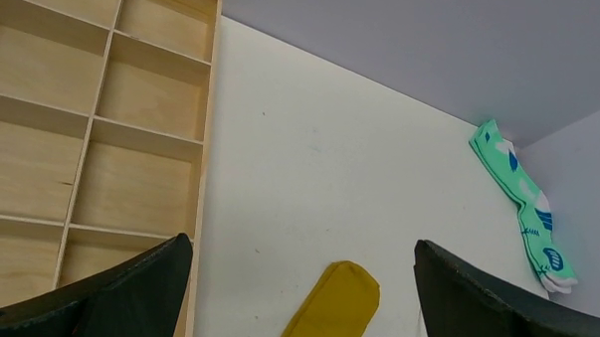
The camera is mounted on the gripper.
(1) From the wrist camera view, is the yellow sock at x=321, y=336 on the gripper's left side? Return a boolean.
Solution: false
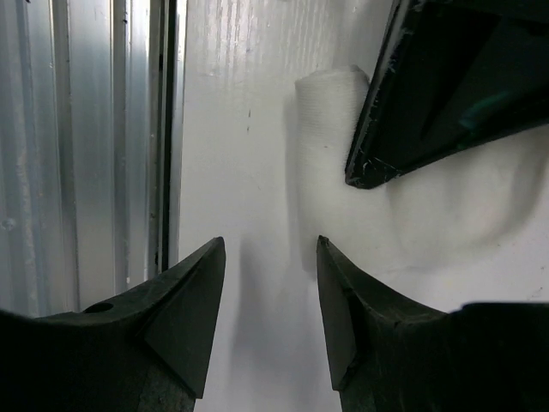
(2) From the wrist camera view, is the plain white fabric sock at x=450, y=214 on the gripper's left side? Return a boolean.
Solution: false
